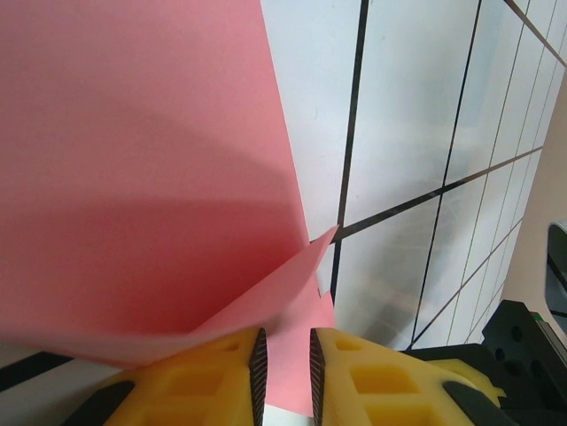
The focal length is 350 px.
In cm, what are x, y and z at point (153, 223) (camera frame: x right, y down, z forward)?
(-2.3, 0.1, 6.4)

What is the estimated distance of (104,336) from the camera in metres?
0.06

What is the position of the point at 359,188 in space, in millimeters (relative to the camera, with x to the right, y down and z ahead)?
(26, -9, 119)

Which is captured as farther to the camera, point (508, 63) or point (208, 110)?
point (508, 63)

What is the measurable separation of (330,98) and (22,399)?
9.0cm

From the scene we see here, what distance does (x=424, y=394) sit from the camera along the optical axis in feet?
0.20

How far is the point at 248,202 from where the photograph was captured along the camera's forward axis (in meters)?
0.08

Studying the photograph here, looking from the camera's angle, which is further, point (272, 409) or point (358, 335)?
point (358, 335)

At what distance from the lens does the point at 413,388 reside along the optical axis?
0.06 meters

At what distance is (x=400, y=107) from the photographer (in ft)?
0.41

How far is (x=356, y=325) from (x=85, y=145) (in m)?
0.13

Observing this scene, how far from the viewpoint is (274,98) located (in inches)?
3.11

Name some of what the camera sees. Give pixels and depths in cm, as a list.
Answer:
- sheet (134, 177): 5.9 cm

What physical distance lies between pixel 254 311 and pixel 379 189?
69 mm

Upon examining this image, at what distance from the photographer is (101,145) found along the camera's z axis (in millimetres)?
54

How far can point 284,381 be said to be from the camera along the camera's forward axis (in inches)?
4.30

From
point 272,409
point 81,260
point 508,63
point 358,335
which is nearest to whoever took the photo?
point 81,260

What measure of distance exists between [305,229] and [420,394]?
0.05 m
